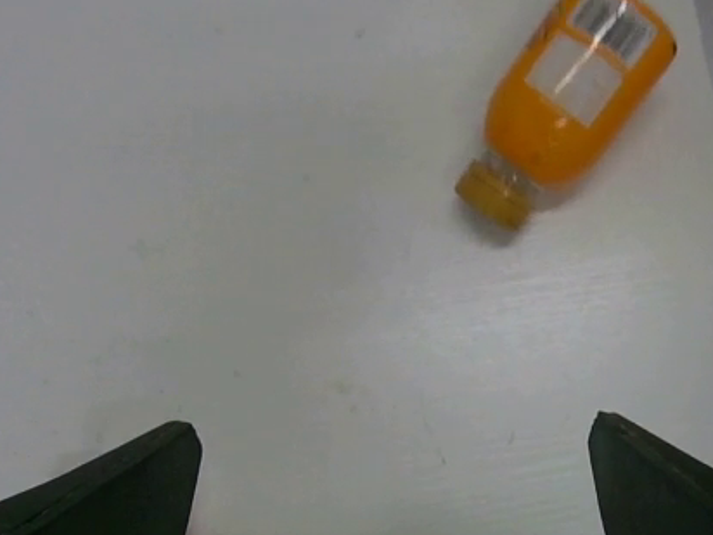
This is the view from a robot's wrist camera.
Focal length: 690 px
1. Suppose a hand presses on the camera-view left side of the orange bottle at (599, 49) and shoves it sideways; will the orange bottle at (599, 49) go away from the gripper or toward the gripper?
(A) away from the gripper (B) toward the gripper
A
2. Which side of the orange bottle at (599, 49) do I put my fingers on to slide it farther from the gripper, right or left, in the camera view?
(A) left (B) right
A
